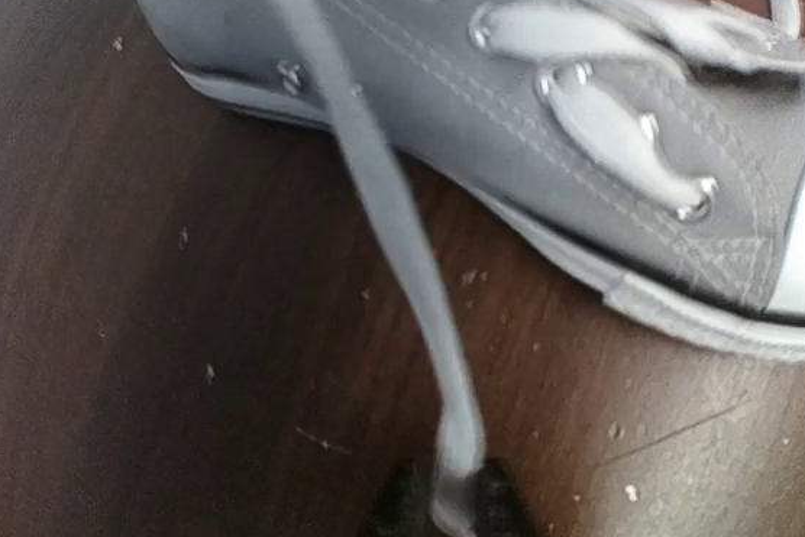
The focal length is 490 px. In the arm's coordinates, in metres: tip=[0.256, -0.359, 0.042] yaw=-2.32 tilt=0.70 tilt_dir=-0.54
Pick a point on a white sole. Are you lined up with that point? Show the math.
White sole: pixel (630, 293)
Spot straight below the gripper: (470, 451)
Gap right in the image ≈ 0.040 m
Gap up in the image ≈ 0.040 m
Image right, in the arm's axes = (cos(yaw), sin(yaw)) = (cos(-2.32), sin(-2.32)) = (-0.681, -0.732)
Image up, in the arm's axes = (-sin(yaw), cos(yaw)) = (0.732, -0.681)
Move = gap right × image right + gap up × image up = 0.040 × (-0.681, -0.732) + 0.040 × (0.732, -0.681) = (0.002, -0.057) m
New position = tip + move = (0.256, -0.359) + (0.002, -0.057) = (0.258, -0.416) m
Length of the move = √(0.002² + (-0.057)²) = 0.057 m
Lined up (within 0.02 m)? 0.057 ≥ 0.02, so no
